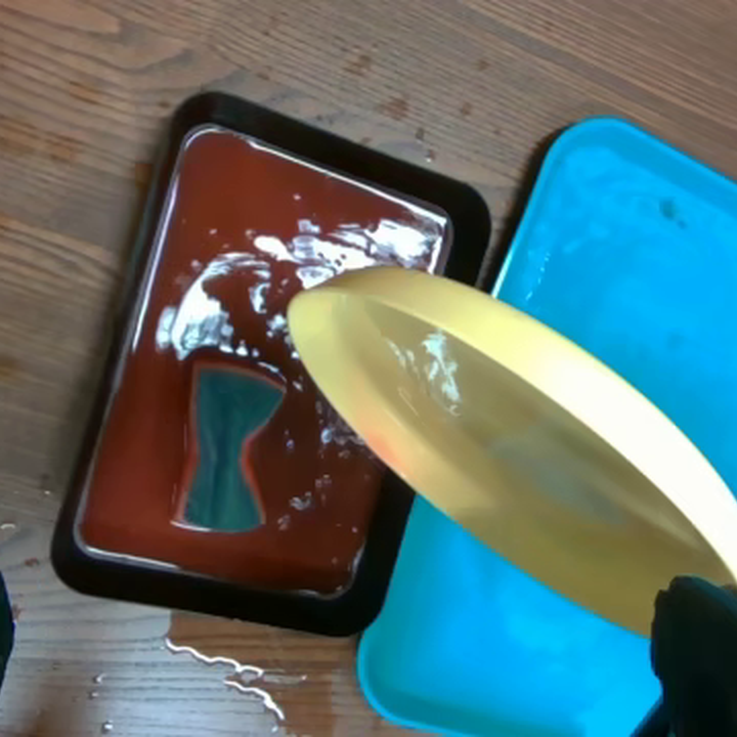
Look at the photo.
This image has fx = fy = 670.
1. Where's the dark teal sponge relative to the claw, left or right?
Left
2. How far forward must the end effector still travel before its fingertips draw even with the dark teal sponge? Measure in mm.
Approximately 252 millimeters
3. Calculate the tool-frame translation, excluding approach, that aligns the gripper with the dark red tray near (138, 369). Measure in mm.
Left 110 millimeters / down 92 millimeters
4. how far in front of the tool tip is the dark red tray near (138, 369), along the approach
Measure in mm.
Approximately 265 millimeters
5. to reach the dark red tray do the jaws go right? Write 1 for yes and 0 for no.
0
